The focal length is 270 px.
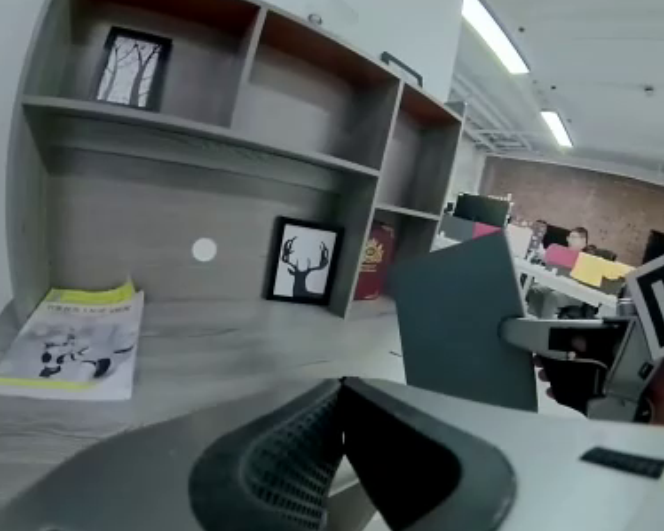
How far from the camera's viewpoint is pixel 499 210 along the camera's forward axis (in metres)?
2.361

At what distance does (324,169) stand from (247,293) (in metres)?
0.339

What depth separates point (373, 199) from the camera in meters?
0.549

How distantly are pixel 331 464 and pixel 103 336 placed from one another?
1.360ft

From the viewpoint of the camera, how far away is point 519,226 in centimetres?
221.1

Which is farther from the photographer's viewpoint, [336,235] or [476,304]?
[336,235]

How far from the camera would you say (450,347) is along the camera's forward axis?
274 mm

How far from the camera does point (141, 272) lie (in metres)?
0.471

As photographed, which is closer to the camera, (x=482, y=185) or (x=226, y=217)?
(x=226, y=217)

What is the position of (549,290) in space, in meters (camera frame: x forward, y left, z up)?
(2.438, -2.343, -0.309)

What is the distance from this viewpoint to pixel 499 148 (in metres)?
4.513

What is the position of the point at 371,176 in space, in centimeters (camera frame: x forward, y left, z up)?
(54.9, -8.6, 19.0)

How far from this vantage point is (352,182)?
1.975ft

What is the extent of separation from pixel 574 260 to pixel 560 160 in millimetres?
3346

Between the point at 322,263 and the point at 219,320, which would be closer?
the point at 219,320

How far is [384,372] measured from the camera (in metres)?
0.461

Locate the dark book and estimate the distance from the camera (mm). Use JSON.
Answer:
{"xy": [467, 325], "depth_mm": 264}

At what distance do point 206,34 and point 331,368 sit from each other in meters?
0.649
